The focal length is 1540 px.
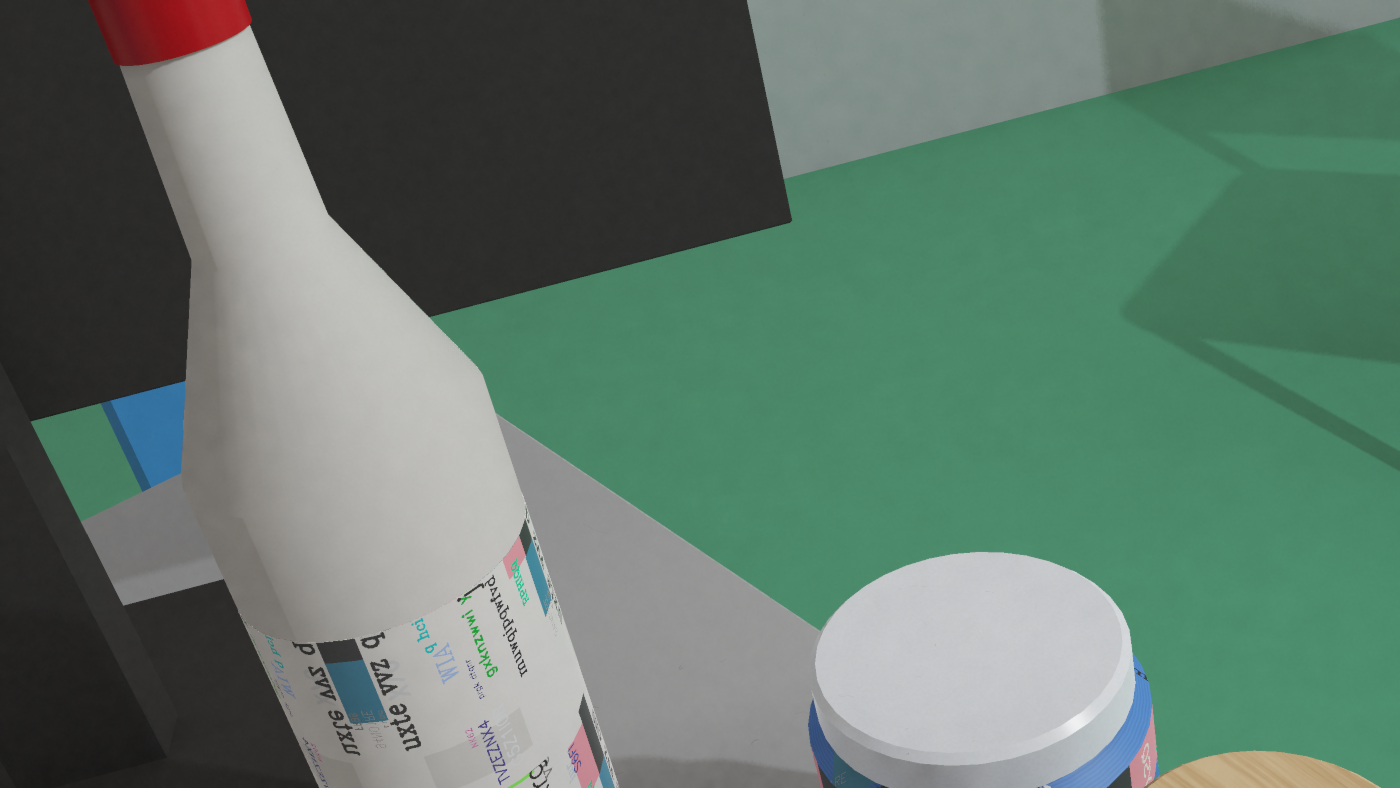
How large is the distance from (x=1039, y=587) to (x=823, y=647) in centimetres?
5.8

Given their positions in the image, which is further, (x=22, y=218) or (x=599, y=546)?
(x=599, y=546)

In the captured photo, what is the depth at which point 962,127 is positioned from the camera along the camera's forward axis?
2.981 metres

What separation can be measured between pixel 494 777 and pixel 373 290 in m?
0.127

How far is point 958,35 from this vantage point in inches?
113.97

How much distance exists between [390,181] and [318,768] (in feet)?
0.653

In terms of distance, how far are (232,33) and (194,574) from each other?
0.426 metres

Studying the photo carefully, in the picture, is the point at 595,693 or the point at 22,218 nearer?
the point at 22,218

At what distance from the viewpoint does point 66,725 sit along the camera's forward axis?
1.818 ft

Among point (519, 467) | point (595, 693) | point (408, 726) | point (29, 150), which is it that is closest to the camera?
point (408, 726)

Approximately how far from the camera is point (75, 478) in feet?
8.297

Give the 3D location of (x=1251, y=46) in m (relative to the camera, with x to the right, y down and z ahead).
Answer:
(1.070, -0.674, 2.988)

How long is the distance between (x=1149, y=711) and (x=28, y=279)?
0.371 metres

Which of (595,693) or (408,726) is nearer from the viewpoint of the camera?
(408,726)

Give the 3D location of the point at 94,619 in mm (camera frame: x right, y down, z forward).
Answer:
(-210, 78, 535)

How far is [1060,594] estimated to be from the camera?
1.290ft

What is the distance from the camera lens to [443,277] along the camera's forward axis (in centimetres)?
52.3

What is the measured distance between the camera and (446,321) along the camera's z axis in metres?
2.746

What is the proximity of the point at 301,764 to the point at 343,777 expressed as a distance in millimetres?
171

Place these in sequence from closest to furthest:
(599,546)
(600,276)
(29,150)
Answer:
(29,150) < (599,546) < (600,276)

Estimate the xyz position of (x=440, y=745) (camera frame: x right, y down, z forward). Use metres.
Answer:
(-0.064, 0.086, 0.378)

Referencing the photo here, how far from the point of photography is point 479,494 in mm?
365

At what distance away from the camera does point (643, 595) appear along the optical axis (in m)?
0.606
